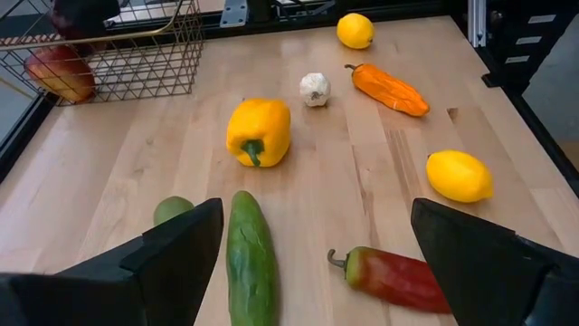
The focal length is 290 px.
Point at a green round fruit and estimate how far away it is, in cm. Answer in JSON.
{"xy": [175, 205], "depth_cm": 30.9}
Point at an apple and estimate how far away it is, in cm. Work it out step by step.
Location: (61, 72)
Endpoints: (47, 90), (79, 58)
Apparent span = sqrt((79 - 47)^2 + (90 - 58)^2) = 45 px
Actual span ≈ 7.3 cm
Depth = focal length * actual span / apparent span = 290 * 7.3 / 45 = 47.0 cm
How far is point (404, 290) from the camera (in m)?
0.249
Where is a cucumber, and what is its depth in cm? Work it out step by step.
Location: (251, 263)
Endpoints: (226, 260), (275, 257)
Apparent span = sqrt((275 - 226)^2 + (260 - 257)^2) = 49 px
Actual span ≈ 4.6 cm
Depth = focal length * actual span / apparent span = 290 * 4.6 / 49 = 27.2 cm
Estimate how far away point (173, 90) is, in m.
0.493
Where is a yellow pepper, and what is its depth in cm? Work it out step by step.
Location: (260, 121)
Endpoints: (256, 165), (261, 98)
Apparent span = sqrt((261 - 256)^2 + (165 - 98)^2) = 67 px
Actual span ≈ 8.0 cm
Depth = focal length * actual span / apparent span = 290 * 8.0 / 67 = 34.6 cm
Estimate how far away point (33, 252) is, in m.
0.337
